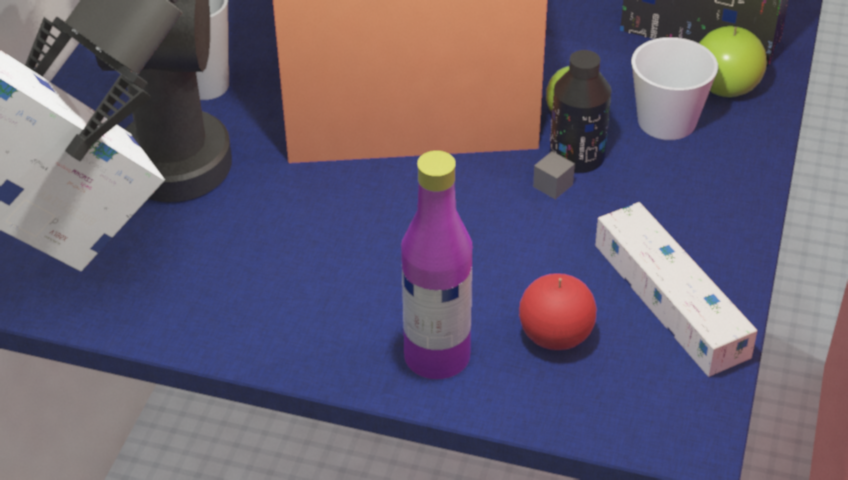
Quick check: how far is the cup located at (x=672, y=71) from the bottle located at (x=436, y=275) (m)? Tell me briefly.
Around 0.47 m.
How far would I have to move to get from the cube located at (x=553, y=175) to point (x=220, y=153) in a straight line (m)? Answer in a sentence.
The distance is about 0.34 m.
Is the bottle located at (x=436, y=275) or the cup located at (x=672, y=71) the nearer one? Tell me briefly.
Looks like the bottle.
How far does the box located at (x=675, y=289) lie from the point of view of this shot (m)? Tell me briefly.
Maybe 1.37 m.
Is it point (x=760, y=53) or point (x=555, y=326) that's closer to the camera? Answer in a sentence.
Pretty sure it's point (x=555, y=326).
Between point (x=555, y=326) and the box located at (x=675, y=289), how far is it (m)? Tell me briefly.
~0.12 m
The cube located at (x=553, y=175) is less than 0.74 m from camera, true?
Nope
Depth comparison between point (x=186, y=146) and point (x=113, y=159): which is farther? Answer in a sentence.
I think point (x=186, y=146).
